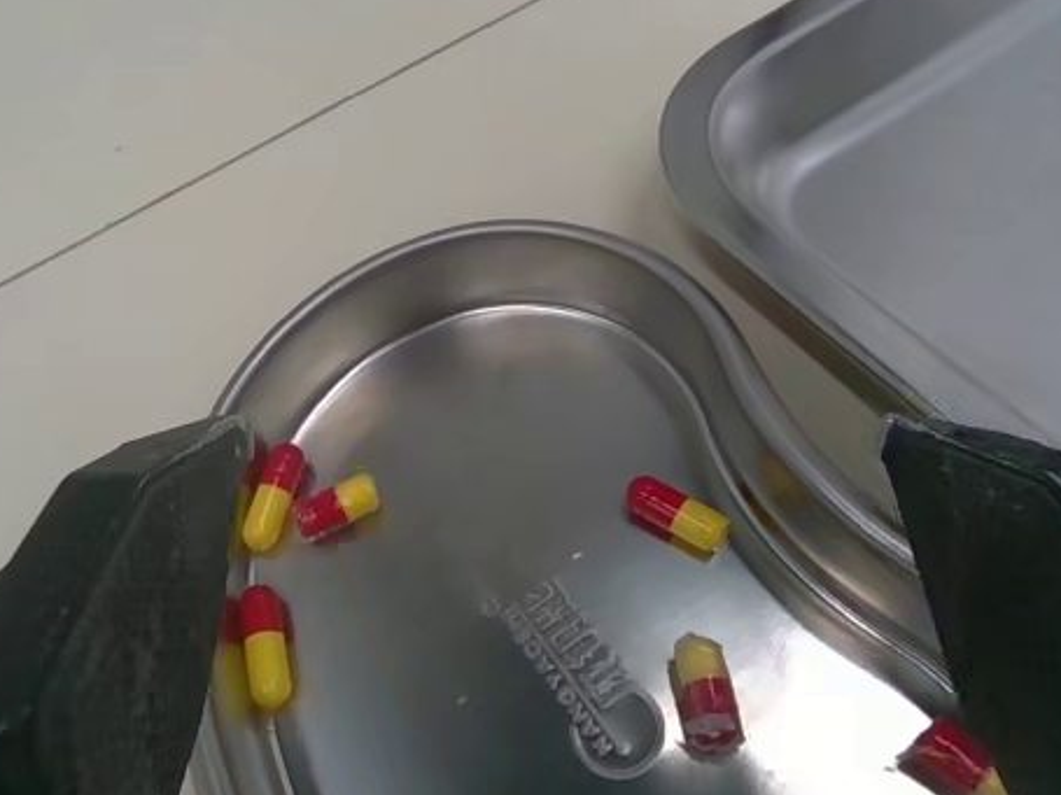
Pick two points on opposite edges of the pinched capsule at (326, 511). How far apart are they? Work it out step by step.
Real size ≈ 1.7 cm
Edge pixels: (297, 526), (374, 488)
Size in the image = √((374 - 297)² + (526 - 488)²) = 86 px
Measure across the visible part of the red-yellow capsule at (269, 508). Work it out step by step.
Real size ≈ 2.2 cm
Edge pixels: (253, 551), (293, 447)
Size in the image = √((293 - 253)² + (551 - 447)²) = 111 px
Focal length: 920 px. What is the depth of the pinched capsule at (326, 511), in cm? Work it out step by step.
Depth = focal length × real size / size in the image = 920 × 1.7 / 86 = 18.2 cm
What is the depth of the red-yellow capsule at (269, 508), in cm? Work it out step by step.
Depth = focal length × real size / size in the image = 920 × 2.2 / 111 = 18.2 cm
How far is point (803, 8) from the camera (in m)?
0.213
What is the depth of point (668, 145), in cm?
19.7
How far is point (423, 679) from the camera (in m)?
0.164
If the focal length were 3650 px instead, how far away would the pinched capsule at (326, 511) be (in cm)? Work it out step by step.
Depth = focal length × real size / size in the image = 3650 × 1.7 / 86 = 72.2 cm
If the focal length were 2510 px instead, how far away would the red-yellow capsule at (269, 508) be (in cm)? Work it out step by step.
Depth = focal length × real size / size in the image = 2510 × 2.2 / 111 = 49.7 cm
